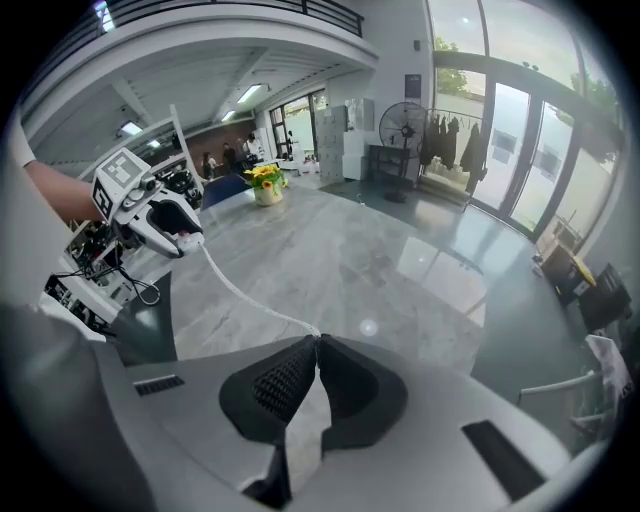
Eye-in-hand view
Could you check which is nearer to the camera, the point at column 276, row 235 or the point at column 227, row 216? -> point at column 276, row 235
Depth of the point at column 408, row 188 from the viewer? In feet, please. -> 8.6
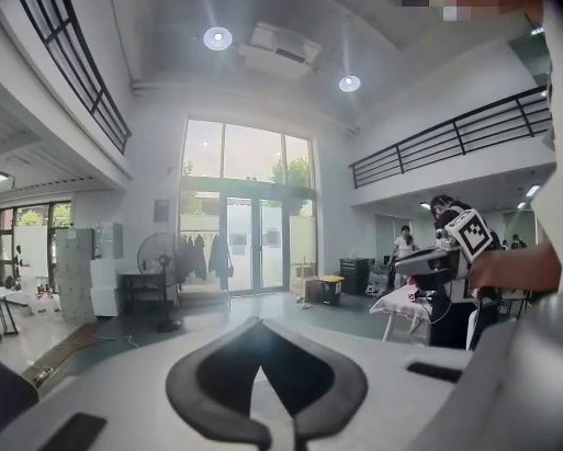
Could you check which is nearer to the camera, the point at column 254, row 123 or the point at column 218, row 106? -> point at column 218, row 106
Depth of the point at column 244, row 153 from the viewer? In feet, please. -> 13.3
